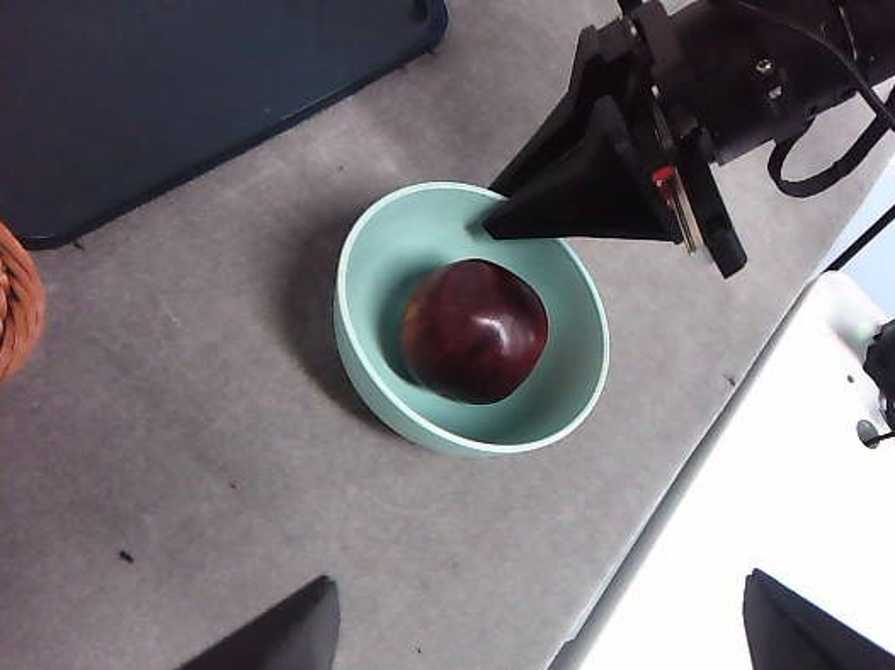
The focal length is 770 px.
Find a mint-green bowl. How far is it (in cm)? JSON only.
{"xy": [422, 228], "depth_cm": 33.9}
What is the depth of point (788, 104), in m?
0.289
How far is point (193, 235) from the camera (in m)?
0.322
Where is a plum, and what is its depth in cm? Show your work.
Pixel: (475, 327)
Edges: (410, 300), (537, 363)
Apparent span = √((537 - 410)² + (363 - 300)²) = 142 px
Physical span ≈ 5.9 cm
Distance from the camera = focal length · physical span / apparent span = 770 · 5.9 / 142 = 32.0 cm
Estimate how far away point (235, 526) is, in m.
0.293
